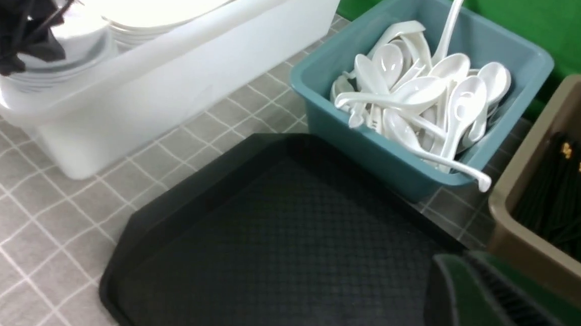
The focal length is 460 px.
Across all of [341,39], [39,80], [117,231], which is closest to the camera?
[39,80]

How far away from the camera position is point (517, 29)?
603 millimetres

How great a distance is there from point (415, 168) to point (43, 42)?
346 mm

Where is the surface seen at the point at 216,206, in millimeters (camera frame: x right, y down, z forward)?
(-80, 47, 499)

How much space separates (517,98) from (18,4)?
504mm

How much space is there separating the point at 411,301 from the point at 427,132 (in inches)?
7.58

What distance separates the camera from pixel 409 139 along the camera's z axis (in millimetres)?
512

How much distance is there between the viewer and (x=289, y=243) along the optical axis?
0.481 m

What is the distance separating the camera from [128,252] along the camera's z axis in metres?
0.439

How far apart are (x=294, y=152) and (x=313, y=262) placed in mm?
145

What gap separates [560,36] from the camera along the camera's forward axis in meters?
0.571

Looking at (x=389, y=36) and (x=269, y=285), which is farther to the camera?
(x=389, y=36)

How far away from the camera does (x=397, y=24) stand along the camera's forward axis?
0.628 metres

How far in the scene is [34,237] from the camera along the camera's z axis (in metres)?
0.457

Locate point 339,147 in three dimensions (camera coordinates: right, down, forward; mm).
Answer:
(58, -18, 540)

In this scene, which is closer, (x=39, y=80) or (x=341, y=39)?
(x=39, y=80)

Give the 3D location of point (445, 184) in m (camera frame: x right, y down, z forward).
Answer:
(0.150, 0.021, 0.442)

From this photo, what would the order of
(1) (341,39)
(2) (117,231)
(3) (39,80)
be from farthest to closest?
1. (1) (341,39)
2. (2) (117,231)
3. (3) (39,80)

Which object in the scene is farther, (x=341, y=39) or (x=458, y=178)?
(x=341, y=39)

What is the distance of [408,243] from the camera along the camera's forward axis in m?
0.497

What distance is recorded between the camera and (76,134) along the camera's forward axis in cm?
44.8

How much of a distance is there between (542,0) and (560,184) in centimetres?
22.7

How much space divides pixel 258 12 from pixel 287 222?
235 mm
